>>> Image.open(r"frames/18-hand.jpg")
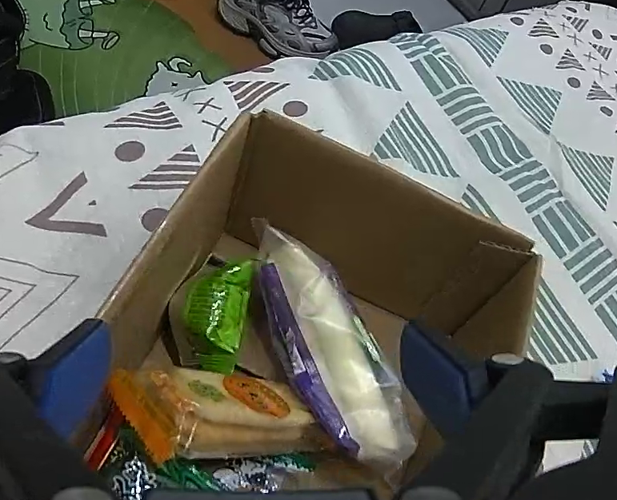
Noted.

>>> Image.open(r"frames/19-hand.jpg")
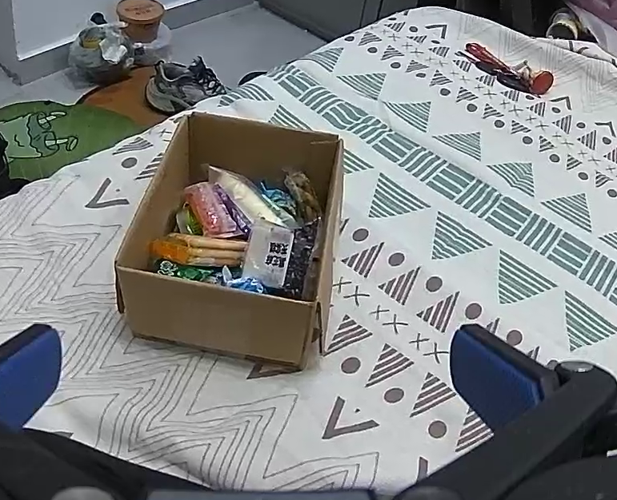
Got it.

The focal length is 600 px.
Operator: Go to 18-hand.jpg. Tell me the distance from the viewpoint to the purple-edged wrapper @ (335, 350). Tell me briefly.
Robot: It's 27.7 cm away.
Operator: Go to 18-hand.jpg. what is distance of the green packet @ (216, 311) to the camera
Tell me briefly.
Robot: About 28.4 cm from the camera.
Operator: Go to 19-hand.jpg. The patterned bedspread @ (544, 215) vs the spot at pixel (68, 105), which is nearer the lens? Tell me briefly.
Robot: Looks like the patterned bedspread @ (544, 215).
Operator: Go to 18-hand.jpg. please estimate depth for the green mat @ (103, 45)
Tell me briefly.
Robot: The depth is 102.6 cm.
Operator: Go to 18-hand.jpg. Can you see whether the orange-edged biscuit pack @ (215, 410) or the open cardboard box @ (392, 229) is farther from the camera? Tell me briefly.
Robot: The open cardboard box, I'd say.
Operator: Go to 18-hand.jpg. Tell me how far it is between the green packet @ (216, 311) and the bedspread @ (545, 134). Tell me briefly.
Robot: 34.9 cm
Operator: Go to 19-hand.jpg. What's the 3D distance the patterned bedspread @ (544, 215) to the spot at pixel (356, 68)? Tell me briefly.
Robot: I get 35.1 cm.
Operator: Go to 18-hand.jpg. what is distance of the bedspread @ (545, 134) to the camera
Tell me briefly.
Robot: The camera is 48.9 cm from the bedspread @ (545, 134).
